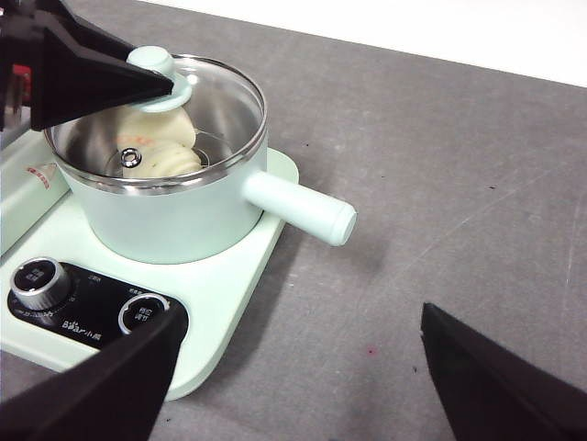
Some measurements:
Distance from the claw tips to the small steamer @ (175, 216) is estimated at 18.8 centimetres.
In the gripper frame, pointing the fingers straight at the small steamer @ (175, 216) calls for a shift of 8.7 centimetres left and 3.0 centimetres down.
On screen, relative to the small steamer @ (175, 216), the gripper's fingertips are lower.
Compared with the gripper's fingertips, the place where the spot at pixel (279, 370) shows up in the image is lower.
